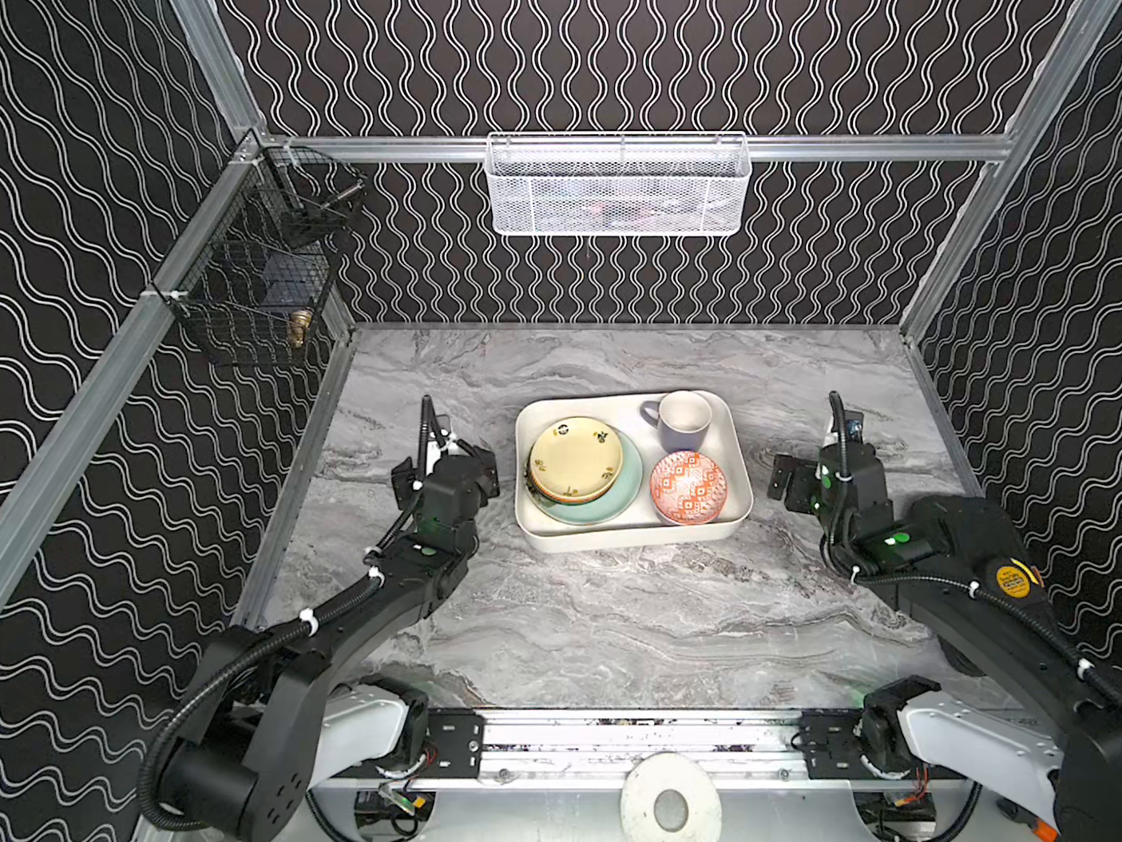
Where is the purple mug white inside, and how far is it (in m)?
(683, 419), 1.051 m
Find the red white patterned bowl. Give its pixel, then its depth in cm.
(687, 486), 94.8 cm
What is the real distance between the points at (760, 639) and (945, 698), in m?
0.25
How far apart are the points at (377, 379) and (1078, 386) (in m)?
1.13
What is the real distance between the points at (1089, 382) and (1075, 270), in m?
0.16
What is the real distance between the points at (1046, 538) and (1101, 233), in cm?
43.7
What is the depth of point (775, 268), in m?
1.16
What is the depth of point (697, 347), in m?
1.20
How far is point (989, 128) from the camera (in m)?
0.94
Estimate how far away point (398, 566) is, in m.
0.62
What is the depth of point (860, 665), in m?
0.82
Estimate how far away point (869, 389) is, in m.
1.13
